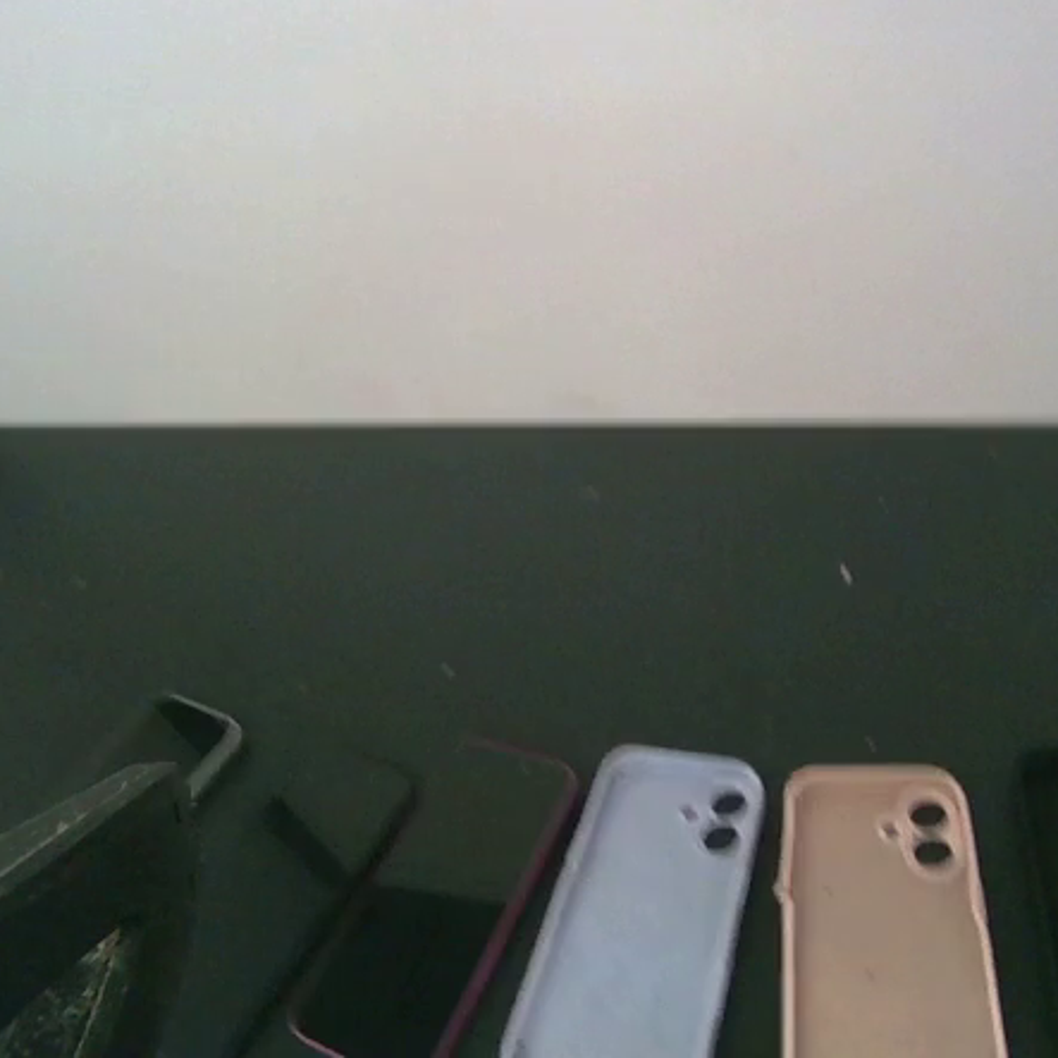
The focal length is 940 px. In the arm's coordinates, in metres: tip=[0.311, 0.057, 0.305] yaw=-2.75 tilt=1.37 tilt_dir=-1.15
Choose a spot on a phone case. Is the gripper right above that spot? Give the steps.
Phone case: at (629, 973)
Spot straight below the gripper: below the picture
Offset right in the picture ≈ -0.049 m
Offset up in the picture ≈ 0.121 m
Picture right, in the arm's axes = (cos(yaw), sin(yaw)) = (cos(-2.75), sin(-2.75)) = (-0.924, -0.382)
Picture up, in the arm's axes = (-sin(yaw), cos(yaw)) = (0.382, -0.924)
Move = offset right * picture right + offset up * picture up = -0.049 * (-0.924, -0.382) + 0.121 * (0.382, -0.924) = (0.091, -0.093) m
New position = tip + move = (0.311, 0.057) + (0.091, -0.093) = (0.402, -0.036) m
Length of the move = sqrt(0.091^2 + (-0.093)^2) = 0.130 m
Lined up (within 0.02 m)? 0.130 >= 0.02, so no
